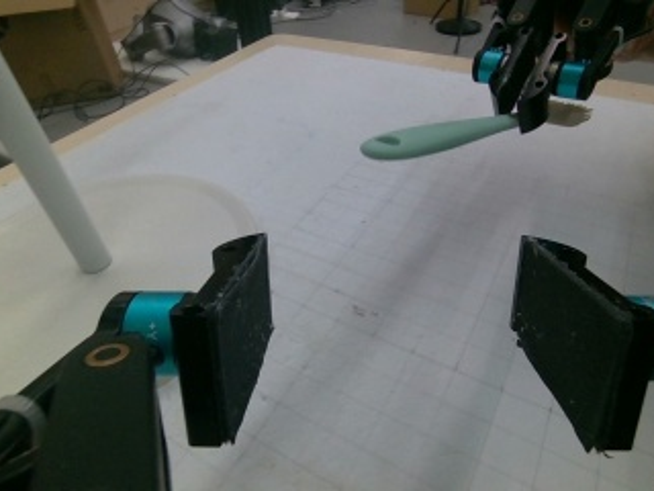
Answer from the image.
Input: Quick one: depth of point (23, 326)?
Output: 10.1 in
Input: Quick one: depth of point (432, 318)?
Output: 10.0 in
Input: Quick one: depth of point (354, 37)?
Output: 101.7 in
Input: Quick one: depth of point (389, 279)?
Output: 11.0 in
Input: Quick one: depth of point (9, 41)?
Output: 74.5 in
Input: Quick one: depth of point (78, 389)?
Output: 2.4 in
